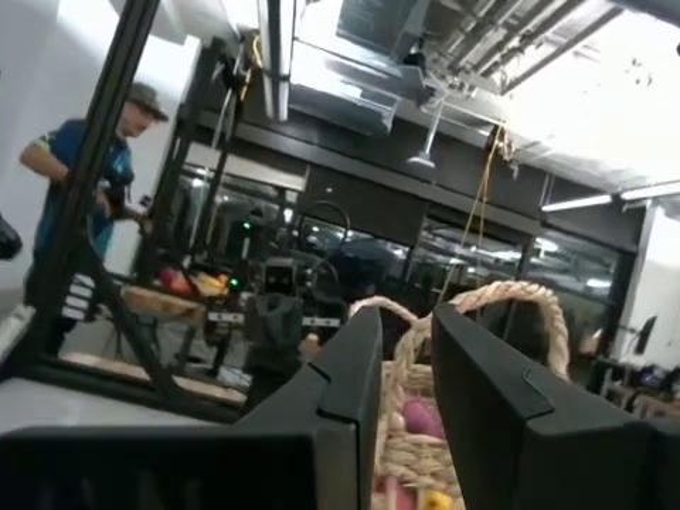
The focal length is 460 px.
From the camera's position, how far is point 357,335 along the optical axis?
0.088m

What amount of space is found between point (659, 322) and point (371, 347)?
16.704 feet

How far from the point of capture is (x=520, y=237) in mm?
4344

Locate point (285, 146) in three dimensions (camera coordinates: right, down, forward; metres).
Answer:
(-0.483, -0.975, 4.176)

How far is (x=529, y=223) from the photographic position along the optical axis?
433.0 centimetres

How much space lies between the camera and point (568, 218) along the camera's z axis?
4.353m

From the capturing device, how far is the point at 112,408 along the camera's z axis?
594 mm

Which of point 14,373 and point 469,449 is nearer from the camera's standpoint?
point 469,449

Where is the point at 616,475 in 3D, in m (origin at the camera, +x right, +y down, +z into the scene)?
(0.024, 0.019, 0.038)

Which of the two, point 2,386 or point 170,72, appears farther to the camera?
point 170,72

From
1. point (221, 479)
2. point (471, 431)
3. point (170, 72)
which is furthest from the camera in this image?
point (170, 72)

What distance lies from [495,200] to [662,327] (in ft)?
6.532

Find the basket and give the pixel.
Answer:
[408, 404]

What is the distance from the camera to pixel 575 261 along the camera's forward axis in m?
4.364

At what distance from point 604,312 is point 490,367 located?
5037mm

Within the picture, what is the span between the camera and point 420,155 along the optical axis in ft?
14.082

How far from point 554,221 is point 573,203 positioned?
0.854ft

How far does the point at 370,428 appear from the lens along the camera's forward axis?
76mm
